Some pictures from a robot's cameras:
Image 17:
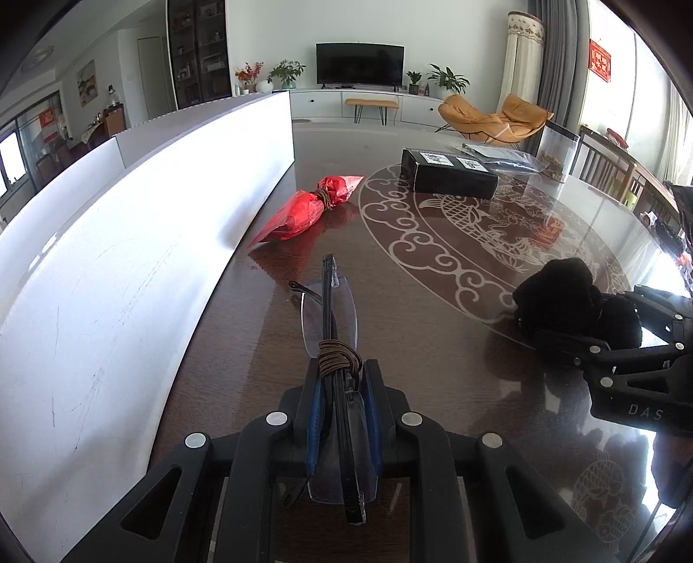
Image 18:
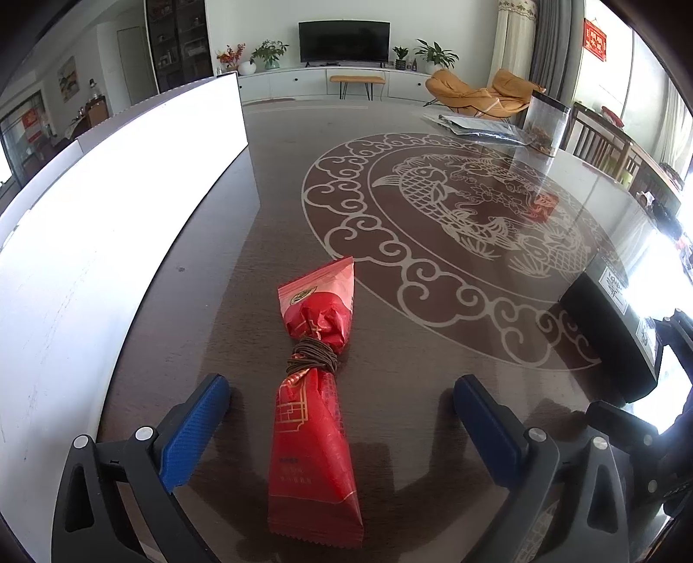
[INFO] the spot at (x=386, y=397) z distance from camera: 113 millimeters
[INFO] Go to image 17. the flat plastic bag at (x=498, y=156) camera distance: 374 millimeters
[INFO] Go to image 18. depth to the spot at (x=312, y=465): 73 millimeters
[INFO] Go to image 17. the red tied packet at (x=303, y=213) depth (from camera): 188 millimeters
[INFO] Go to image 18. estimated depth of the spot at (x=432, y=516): 80 millimeters
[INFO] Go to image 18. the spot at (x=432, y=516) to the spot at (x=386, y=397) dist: 60 millimeters
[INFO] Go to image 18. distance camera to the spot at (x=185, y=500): 80 millimeters
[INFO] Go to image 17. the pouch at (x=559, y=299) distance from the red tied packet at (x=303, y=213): 181 millimeters
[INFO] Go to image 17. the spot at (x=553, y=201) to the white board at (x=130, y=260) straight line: 488 millimeters
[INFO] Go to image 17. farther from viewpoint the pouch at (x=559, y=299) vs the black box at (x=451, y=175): The black box
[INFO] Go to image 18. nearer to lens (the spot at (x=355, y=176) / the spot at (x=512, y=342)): The spot at (x=512, y=342)
